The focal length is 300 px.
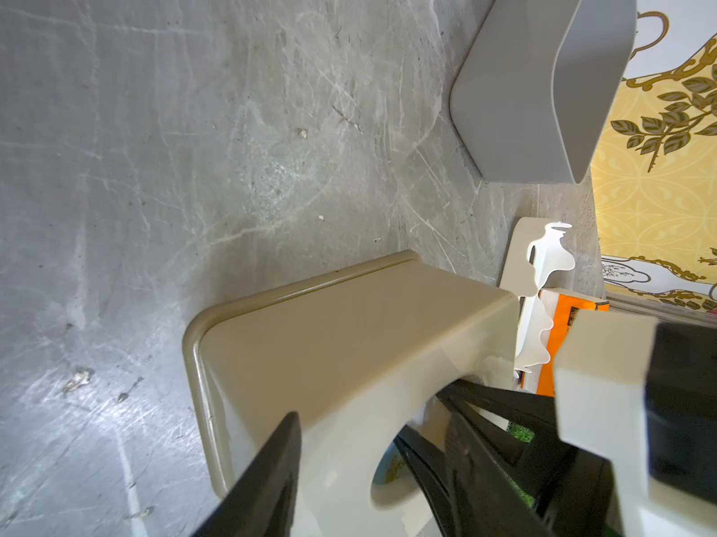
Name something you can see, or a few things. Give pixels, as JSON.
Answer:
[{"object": "tissue box", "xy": [331, 335]}]

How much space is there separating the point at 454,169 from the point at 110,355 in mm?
282

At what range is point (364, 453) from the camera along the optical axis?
13.1cm

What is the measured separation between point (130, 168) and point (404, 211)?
0.601 ft

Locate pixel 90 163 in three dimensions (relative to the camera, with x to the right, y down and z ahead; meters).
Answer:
(-0.114, -0.042, 0.131)

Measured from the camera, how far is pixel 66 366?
5.46 inches

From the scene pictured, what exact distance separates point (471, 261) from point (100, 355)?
313 mm

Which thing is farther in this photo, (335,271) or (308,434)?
(335,271)

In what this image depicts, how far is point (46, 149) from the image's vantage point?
122mm

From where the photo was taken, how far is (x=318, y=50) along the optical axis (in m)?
0.18

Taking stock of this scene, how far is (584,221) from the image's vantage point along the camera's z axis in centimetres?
55.9

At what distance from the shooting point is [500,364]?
7.81 inches

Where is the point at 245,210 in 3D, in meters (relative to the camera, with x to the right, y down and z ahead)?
(-0.064, -0.031, 0.173)

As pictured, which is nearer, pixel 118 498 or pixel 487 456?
pixel 487 456

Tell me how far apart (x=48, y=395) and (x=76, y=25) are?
0.476 ft

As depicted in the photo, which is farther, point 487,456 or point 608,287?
point 608,287

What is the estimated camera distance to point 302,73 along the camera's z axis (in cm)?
17.8

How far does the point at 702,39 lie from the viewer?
0.36m
